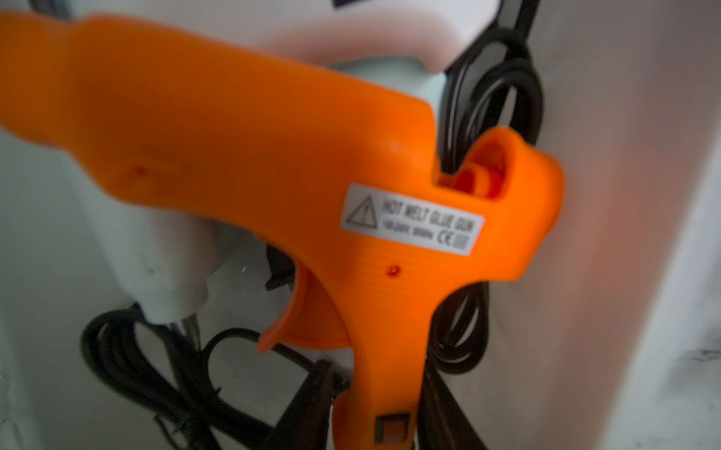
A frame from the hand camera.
Right now, the orange hot melt glue gun at column 426, row 222 is 0.068 m from the gripper tips.
